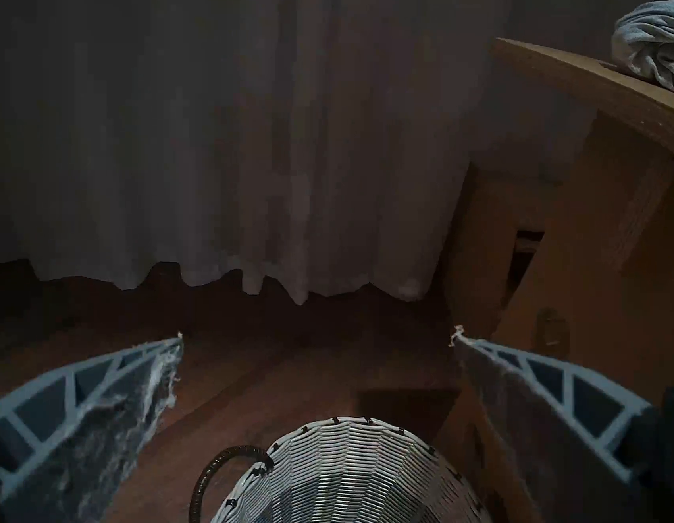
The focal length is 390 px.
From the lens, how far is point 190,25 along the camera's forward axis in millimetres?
715

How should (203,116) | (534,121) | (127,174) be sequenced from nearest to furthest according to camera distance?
1. (203,116)
2. (127,174)
3. (534,121)

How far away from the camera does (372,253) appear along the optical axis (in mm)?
1123

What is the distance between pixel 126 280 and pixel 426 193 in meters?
0.85

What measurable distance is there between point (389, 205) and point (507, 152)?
351 mm

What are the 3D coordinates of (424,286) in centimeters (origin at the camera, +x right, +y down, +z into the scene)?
(26.0, 7.5, 114.8)

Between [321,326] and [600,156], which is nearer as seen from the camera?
[600,156]

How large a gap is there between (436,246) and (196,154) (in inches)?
26.92

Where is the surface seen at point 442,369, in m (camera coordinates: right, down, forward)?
(0.263, 0.271, 0.966)

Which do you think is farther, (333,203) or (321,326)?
(321,326)

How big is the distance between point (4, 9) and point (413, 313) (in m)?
1.25

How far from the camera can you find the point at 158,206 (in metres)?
0.98

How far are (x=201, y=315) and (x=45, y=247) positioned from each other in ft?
1.58

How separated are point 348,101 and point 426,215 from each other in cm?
37.3

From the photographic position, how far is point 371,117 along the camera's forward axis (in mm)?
863

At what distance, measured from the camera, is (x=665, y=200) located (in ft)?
0.62

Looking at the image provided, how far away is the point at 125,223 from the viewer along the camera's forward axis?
0.95 meters

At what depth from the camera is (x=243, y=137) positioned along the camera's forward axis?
0.86 m

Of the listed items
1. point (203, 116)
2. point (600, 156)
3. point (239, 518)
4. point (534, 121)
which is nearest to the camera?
point (600, 156)

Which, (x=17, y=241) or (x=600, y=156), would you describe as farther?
(x=17, y=241)

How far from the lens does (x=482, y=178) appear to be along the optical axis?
1.00 metres

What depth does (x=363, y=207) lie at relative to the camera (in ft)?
3.31

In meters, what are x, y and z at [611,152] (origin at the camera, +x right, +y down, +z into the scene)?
(0.205, -0.079, 0.265)
